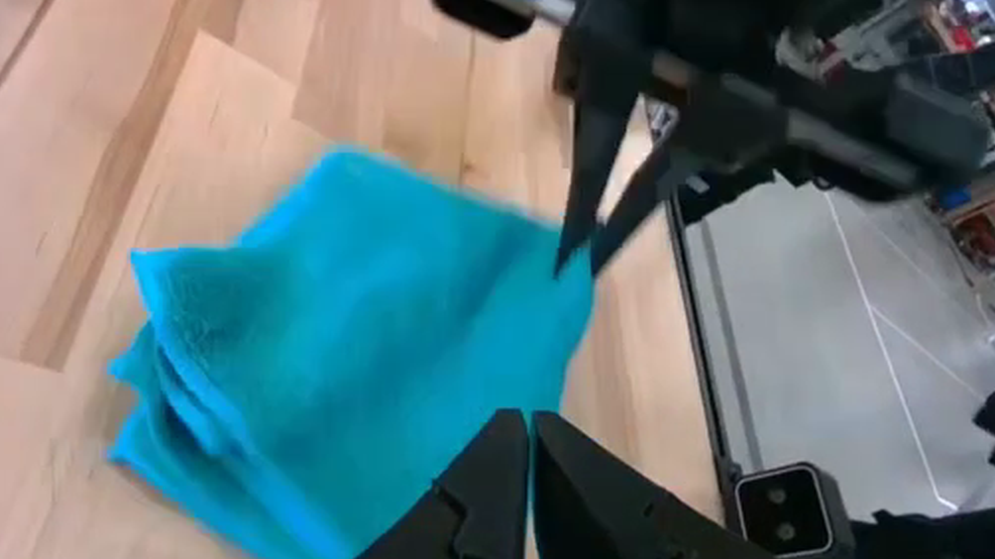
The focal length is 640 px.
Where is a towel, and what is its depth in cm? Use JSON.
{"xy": [337, 345], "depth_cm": 20.9}
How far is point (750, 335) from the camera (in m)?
2.342
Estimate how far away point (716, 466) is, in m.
0.365
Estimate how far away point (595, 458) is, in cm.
8.4
